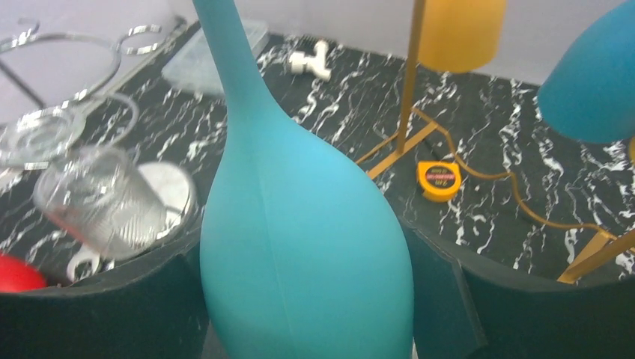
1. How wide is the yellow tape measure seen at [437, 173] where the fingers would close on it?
The width across the yellow tape measure seen at [437, 173] works out to 5.6 centimetres.
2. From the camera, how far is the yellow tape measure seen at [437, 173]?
From the lens, the yellow tape measure seen at [437, 173] is about 44.7 centimetres away.
